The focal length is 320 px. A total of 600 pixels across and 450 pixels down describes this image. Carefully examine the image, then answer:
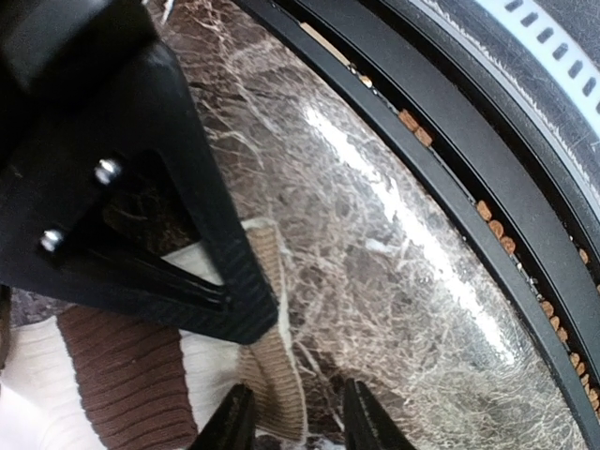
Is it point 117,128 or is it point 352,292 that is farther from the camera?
point 352,292

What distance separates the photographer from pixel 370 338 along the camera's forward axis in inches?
4.05

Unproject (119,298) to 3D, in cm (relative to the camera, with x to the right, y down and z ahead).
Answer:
(-4.3, 1.8, 7.0)

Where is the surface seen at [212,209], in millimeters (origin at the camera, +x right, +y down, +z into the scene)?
(-17, -4, 69)

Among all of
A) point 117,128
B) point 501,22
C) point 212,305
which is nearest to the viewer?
point 117,128

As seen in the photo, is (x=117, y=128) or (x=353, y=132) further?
(x=353, y=132)

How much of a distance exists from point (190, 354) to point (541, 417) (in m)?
0.146

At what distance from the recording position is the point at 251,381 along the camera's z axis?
98 millimetres

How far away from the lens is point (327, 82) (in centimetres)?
11.6

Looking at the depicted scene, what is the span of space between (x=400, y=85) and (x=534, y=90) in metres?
0.063

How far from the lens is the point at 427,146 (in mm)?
114

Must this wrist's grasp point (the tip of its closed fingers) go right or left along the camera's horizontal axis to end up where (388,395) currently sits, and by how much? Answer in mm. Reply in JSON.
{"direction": "right", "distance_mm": 32}

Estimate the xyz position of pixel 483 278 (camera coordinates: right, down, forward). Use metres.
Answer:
(0.069, 0.019, 0.101)

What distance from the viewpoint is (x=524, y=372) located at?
0.095m

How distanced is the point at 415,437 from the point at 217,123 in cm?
14.1

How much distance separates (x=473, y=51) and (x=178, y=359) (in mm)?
168

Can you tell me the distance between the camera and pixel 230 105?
11.7 centimetres

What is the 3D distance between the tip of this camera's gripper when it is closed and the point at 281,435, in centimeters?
2.2

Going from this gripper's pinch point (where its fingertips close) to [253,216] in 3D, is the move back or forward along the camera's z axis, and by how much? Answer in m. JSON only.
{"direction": "forward", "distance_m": 0.019}

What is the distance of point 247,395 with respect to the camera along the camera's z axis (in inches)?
3.25

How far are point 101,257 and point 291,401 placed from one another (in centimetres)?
7.4

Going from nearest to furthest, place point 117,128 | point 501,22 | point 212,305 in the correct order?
1. point 117,128
2. point 212,305
3. point 501,22

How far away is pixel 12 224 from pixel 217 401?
0.085 metres

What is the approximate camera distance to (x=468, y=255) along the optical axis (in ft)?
0.336

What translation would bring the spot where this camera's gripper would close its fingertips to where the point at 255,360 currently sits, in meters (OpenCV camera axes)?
(-0.014, -0.010, 0.006)

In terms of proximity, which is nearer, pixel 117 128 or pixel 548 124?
pixel 117 128

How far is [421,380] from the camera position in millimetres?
99
